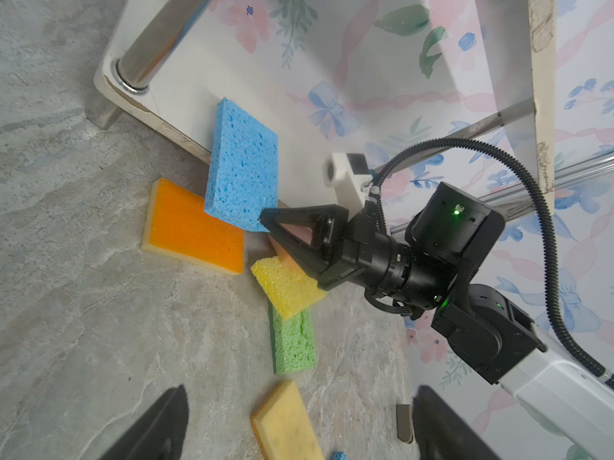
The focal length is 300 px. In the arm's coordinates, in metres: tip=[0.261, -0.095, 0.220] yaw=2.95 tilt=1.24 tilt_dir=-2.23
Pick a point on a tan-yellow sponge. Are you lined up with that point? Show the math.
Tan-yellow sponge: pixel (293, 292)
Spot straight below the gripper: (52, 418)
Offset right in the image ≈ 0.205 m
Offset up in the image ≈ 0.132 m
Image right, in the arm's axes = (cos(yaw), sin(yaw)) = (cos(2.95), sin(2.95)) = (-0.982, 0.190)
Image up, in the arm's axes = (-sin(yaw), cos(yaw)) = (-0.190, -0.982)
Move = offset right * image right + offset up * image up = 0.205 * (-0.982, 0.190) + 0.132 * (-0.190, -0.982) = (-0.226, -0.091) m
Target = tip + move = (0.261, -0.095) + (-0.226, -0.091) = (0.035, -0.186) m
Length of the move = sqrt((-0.226)^2 + (-0.091)^2) = 0.244 m
Lined up (within 0.02 m)? 0.244 >= 0.02, so no
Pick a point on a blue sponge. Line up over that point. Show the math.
Blue sponge: pixel (242, 170)
Spot straight below the gripper: (52, 418)
Offset right in the image ≈ 0.058 m
Offset up in the image ≈ 0.195 m
Image right, in the arm's axes = (cos(yaw), sin(yaw)) = (cos(2.95), sin(2.95)) = (-0.982, 0.190)
Image up, in the arm's axes = (-sin(yaw), cos(yaw)) = (-0.190, -0.982)
Move = offset right * image right + offset up * image up = 0.058 * (-0.982, 0.190) + 0.195 * (-0.190, -0.982) = (-0.094, -0.180) m
Target = tip + move = (0.261, -0.095) + (-0.094, -0.180) = (0.167, -0.275) m
Length of the move = sqrt((-0.094)^2 + (-0.180)^2) = 0.203 m
Lined up already (within 0.02 m)? 0.203 >= 0.02, so no
